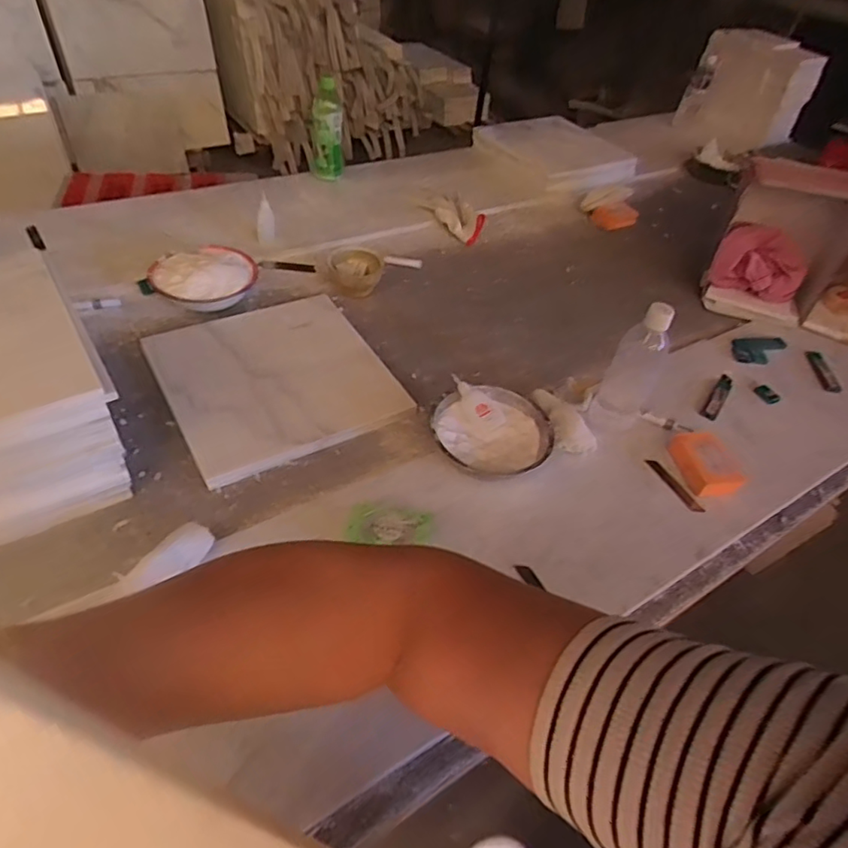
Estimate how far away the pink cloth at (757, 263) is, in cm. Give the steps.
Endpoints: (716, 249), (806, 275)
Real size ≈ 19.7 cm
Size in pixels = √((806 − 716)² + (275 − 249)²) = 94 px
Focal length ≈ 590 px
Distance from the camera = focal length × real size ÷ size in pixels = 590 × 19.7 ÷ 94 = 123.6 cm
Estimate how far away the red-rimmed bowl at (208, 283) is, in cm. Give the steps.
Endpoints: (151, 291), (259, 269)
Real size ≈ 18.6 cm
Size in pixels = √((259 − 151)² + (291 − 269)²) = 110 px
Distance from the camera = focal length × real size ÷ size in pixels = 590 × 18.6 ÷ 110 = 99.8 cm
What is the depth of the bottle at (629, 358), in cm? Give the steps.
Endpoints: (667, 303), (614, 412)
Real size ≈ 17.3 cm
Size in pixels = √((667 − 614)² + (412 − 303)²) = 121 px
Distance from the camera = focal length × real size ÷ size in pixels = 590 × 17.3 ÷ 121 = 84.4 cm
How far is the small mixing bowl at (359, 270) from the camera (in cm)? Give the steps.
Endpoints: (328, 266), (384, 266)
Real size ≈ 10.4 cm
Size in pixels = 384 − 328 = 56 px
Distance from the camera = focal length × real size ÷ size in pixels = 590 × 10.4 ÷ 56 = 109.6 cm
